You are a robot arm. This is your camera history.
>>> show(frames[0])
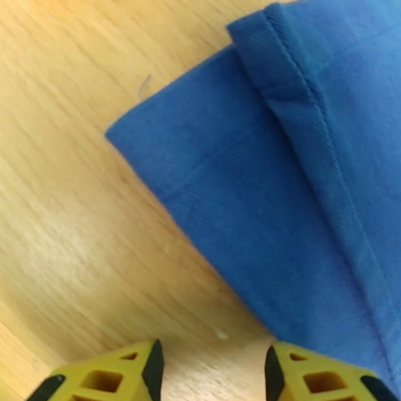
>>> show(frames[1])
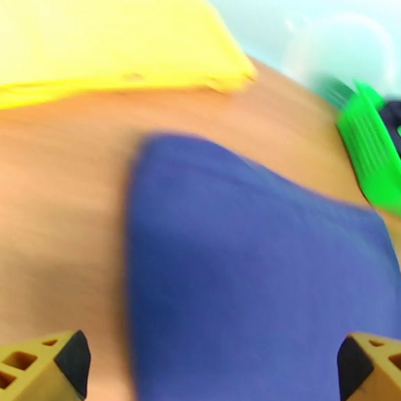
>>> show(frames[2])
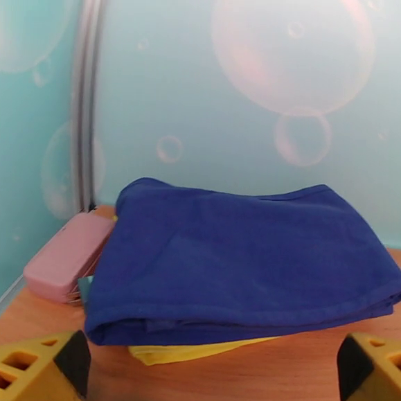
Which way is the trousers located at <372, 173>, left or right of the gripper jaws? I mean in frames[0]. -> Right
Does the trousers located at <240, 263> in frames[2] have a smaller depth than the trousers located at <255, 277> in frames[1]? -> No
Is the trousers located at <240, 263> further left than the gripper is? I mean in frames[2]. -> No
